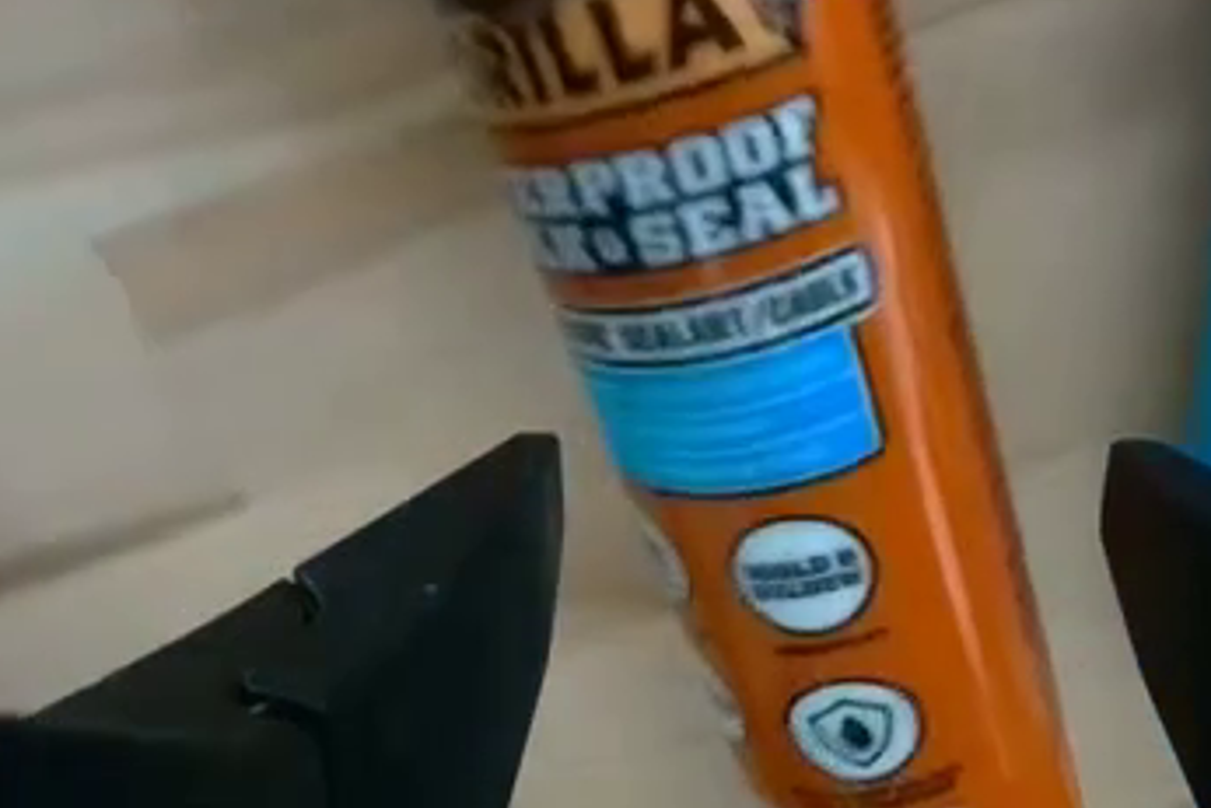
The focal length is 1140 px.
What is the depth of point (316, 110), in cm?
15.0
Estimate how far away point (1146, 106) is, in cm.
17.4
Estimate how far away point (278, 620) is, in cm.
6.8
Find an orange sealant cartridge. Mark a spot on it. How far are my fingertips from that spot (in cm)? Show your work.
Where the fingertips would meet: pixel (858, 498), depth ≈ 11.0 cm
Orange sealant cartridge: pixel (743, 362), depth ≈ 12.7 cm
Forward = object depth − fingertip depth = 12.7 − 11.0 = 1.7 cm
Right of the fingertips ≈ -1.1 cm
Down from the fingertips ≈ -1.2 cm
Distance = √(forward² + right² + down²) = √(1.7² + (-1.1)² + (-1.2)²) = 2.4 cm
